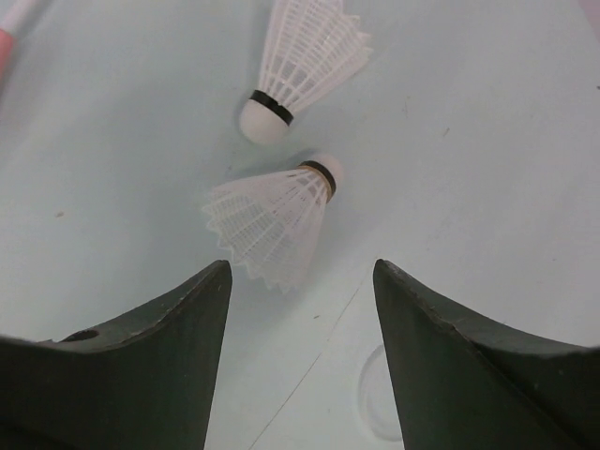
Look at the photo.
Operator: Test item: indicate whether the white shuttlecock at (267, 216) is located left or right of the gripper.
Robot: Left
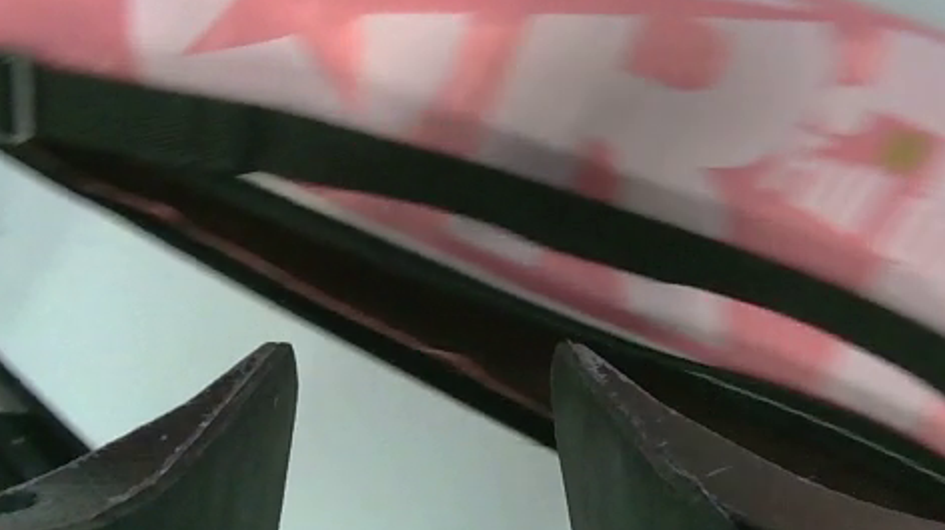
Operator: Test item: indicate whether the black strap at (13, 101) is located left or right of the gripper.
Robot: Left
